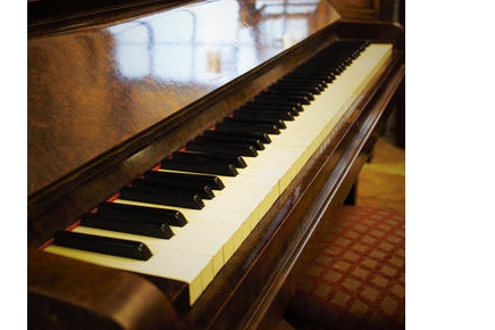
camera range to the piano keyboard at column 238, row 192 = 185 cm.
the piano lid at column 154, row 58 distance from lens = 208 cm.
